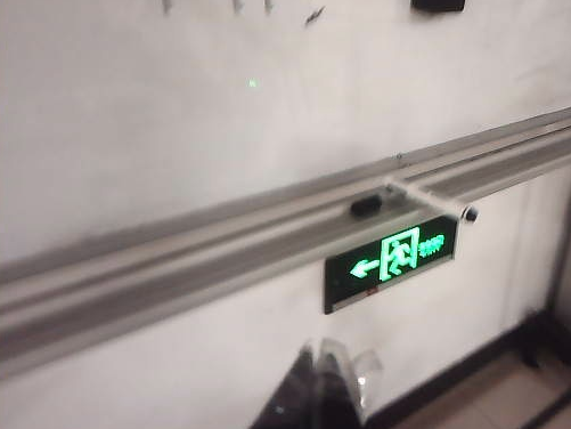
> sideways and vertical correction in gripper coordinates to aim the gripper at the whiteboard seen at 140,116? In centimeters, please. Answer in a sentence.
Aligning the claw with the whiteboard seen at 140,116 in the tool frame takes 16.1 cm left and 8.0 cm down.
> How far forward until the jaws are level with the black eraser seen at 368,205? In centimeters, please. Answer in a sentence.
The along-axis distance from the fingertips to the black eraser seen at 368,205 works out to 38.9 cm.
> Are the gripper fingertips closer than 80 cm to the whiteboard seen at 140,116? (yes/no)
yes
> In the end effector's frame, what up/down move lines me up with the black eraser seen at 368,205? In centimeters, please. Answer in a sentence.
The gripper's vertical error to the black eraser seen at 368,205, expressed in its own frame, is 22.6 cm down.
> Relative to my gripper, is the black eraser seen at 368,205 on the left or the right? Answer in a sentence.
In the photo, the black eraser seen at 368,205 is found to the right of the gripper.
